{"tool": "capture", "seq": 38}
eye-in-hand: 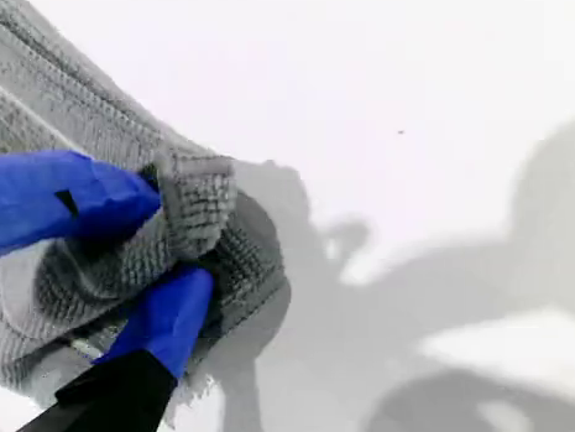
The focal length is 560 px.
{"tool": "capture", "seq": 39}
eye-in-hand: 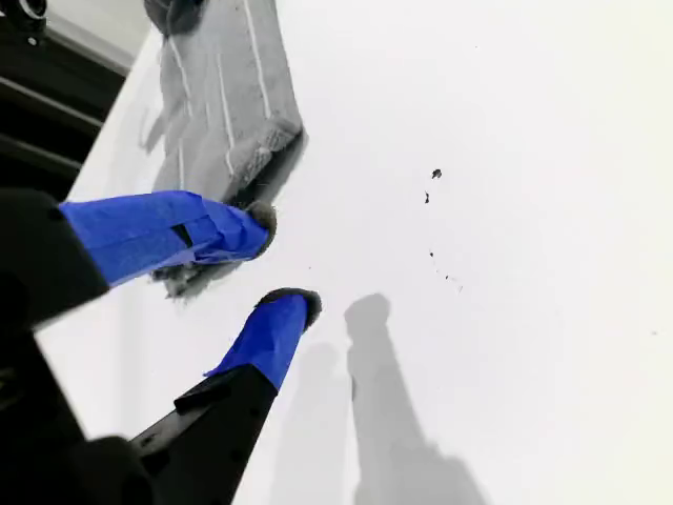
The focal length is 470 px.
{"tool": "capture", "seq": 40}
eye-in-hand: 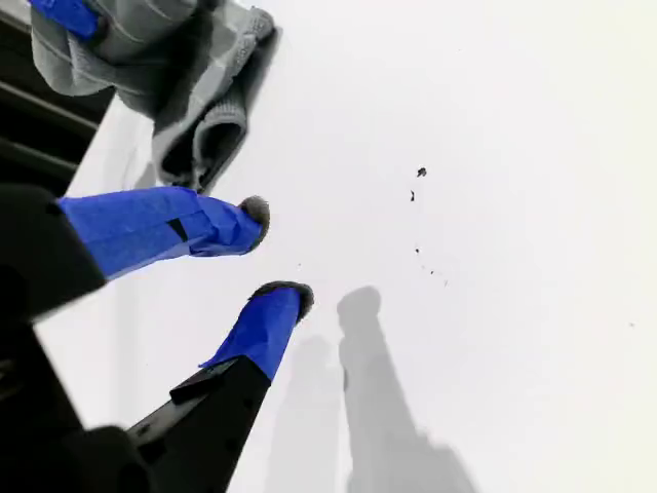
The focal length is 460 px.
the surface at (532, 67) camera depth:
5.7 inches
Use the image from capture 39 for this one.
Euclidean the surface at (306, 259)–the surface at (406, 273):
2.2 inches
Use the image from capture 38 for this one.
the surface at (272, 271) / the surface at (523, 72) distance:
3.2 inches
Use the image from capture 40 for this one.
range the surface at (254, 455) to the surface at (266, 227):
4.1 inches
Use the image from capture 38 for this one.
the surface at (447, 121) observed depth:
5.4 inches
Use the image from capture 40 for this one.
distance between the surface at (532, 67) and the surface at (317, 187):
3.9 inches
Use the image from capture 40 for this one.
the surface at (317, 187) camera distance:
8.3 inches
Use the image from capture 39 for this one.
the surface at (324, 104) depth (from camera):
9.3 inches
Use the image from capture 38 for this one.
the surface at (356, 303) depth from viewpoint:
6.1 inches
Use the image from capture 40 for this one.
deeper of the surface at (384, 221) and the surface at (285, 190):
the surface at (285, 190)
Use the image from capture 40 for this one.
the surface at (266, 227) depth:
9.1 inches
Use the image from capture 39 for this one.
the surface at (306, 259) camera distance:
8.0 inches
